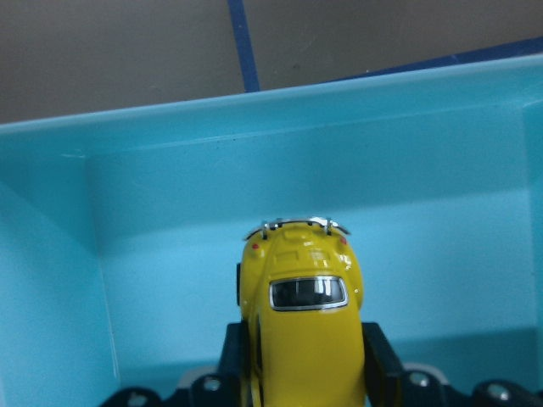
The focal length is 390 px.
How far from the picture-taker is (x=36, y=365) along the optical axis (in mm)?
211

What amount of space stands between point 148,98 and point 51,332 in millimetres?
158

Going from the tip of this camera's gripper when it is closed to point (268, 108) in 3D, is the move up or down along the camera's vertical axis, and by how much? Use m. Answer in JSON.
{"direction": "up", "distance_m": 0.105}

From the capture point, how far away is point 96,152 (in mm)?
260

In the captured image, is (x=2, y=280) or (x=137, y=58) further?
(x=137, y=58)

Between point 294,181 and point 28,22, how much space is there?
0.700 feet

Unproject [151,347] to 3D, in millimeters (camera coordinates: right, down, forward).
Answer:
(-91, 106, 284)

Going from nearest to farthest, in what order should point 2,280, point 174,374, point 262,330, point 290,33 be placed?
point 262,330, point 2,280, point 290,33, point 174,374

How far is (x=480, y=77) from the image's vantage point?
179mm

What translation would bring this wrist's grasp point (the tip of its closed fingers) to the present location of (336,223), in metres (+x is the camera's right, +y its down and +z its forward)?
(0.030, -0.045, 0.108)

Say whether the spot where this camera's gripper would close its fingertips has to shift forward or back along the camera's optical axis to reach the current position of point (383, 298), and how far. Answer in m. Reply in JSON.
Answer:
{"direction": "forward", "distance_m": 0.114}

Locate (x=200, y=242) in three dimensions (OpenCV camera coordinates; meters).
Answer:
(-0.053, 0.029, 0.273)

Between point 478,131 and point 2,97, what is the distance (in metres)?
0.328

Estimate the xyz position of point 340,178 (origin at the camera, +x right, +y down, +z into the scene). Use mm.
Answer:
(43, -15, 266)

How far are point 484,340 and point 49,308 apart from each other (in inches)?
11.17

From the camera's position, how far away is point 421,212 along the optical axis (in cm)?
26.7

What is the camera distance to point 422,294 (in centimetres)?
27.2

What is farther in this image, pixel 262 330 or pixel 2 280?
pixel 2 280

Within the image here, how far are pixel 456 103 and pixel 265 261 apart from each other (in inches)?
6.95

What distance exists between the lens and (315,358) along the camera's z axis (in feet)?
0.437

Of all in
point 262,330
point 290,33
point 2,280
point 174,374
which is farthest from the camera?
point 174,374

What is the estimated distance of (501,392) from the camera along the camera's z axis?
0.101m

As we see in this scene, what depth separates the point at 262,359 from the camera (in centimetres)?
13.7

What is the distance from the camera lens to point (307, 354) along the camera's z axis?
0.133m

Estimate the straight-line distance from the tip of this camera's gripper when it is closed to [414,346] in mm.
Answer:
151

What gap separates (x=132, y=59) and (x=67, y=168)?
0.279 ft

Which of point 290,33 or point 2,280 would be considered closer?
point 2,280
